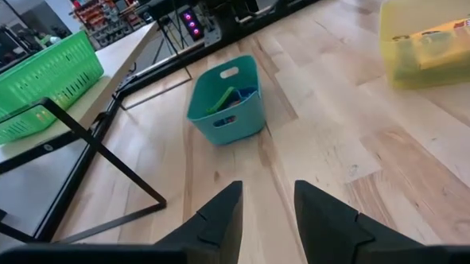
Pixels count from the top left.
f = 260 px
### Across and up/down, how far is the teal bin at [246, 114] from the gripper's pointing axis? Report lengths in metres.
left by 0.010 / down by 0.020

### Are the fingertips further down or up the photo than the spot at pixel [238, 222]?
up

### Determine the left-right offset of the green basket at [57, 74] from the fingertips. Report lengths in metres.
left by 0.220

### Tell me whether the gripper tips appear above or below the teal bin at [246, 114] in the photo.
below

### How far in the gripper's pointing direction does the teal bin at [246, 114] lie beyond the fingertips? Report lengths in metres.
0.226

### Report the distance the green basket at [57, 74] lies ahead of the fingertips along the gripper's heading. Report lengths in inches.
7.7

